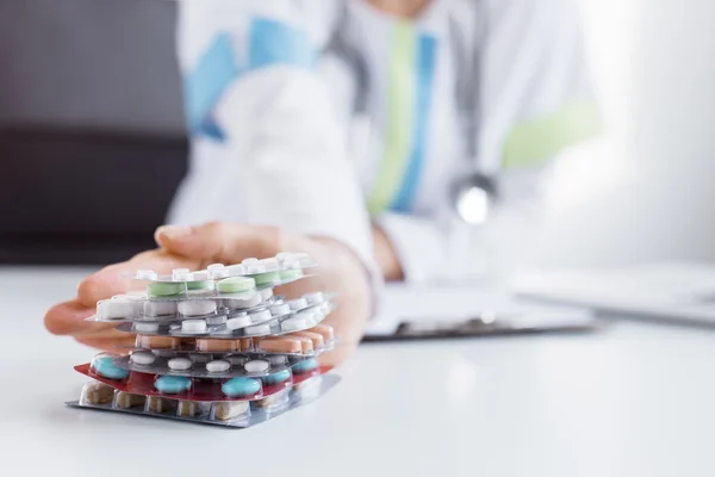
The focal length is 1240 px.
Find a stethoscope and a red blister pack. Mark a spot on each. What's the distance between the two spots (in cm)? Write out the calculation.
Stethoscope: at (476, 179), depth ≈ 111.0 cm
Red blister pack: at (197, 384), depth ≈ 46.9 cm
Gap in the image plane ≈ 19.9 cm
Depth gap = 111.0 − 46.9 = 64.1 cm
Straight-line distance = √(gap in the image plane² + depth gap²) = √(19.9² + 64.1²) = 67.1 cm
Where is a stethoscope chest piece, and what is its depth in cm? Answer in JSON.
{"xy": [474, 198], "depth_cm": 110.2}
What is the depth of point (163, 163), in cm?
148.4
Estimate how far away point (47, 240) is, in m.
1.411
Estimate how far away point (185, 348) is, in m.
0.461
